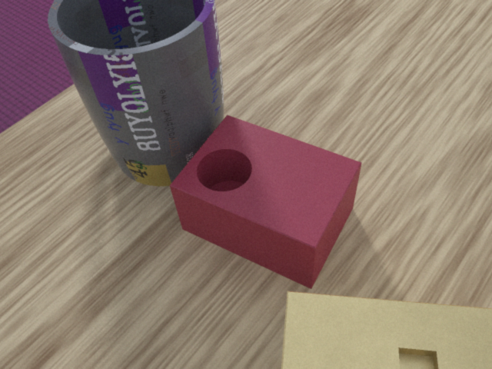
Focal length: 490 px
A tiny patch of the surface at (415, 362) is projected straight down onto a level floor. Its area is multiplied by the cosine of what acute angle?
0 deg
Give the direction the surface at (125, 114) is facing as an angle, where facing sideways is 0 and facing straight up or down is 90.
1 deg
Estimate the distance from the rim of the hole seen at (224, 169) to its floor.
2.6 cm
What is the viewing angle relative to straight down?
38 deg
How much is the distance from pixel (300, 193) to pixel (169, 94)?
7.6 cm
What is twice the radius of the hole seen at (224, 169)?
2.7 cm
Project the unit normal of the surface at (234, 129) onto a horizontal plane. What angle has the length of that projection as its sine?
0 deg
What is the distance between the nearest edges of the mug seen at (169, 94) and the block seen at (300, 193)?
0.5 cm
